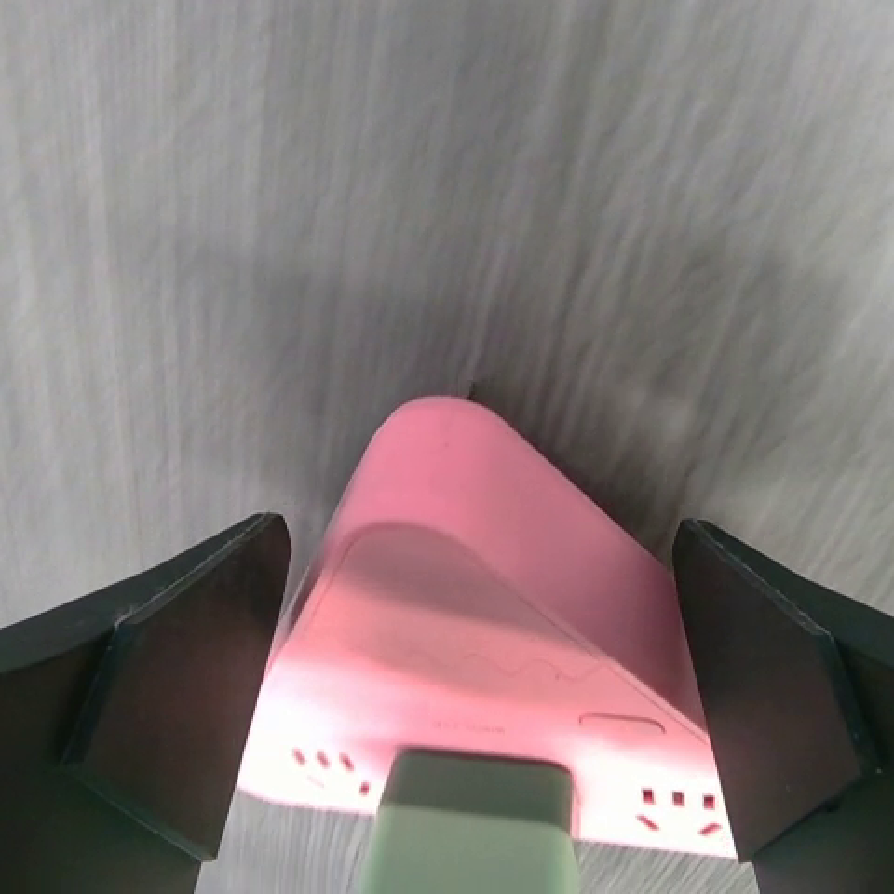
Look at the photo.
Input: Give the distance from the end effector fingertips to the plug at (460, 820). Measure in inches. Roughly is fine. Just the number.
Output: 2
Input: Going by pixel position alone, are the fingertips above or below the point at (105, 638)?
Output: above
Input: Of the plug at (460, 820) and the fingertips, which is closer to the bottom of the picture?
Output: the plug at (460, 820)
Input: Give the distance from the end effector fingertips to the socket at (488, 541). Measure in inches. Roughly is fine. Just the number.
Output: 1
